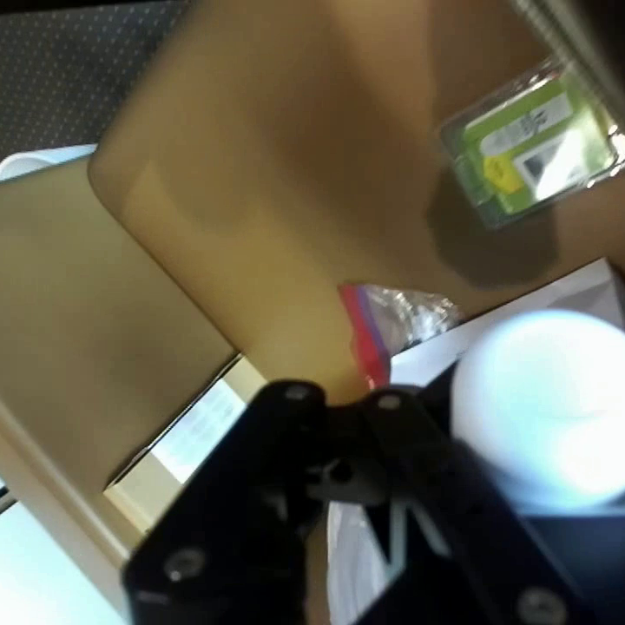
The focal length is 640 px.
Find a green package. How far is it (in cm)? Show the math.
Pixel: (533, 143)
Opposite edges: (499, 88), (562, 194)
Apparent size = √((562 - 499)² + (194 - 88)²) = 123 px
Real size ≈ 9.4 cm
Depth = focal length · real size / apparent size = 640 · 9.4 / 123 = 48.9 cm
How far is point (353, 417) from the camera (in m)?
0.119
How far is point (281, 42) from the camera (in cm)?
55.0
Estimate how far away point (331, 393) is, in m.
0.737
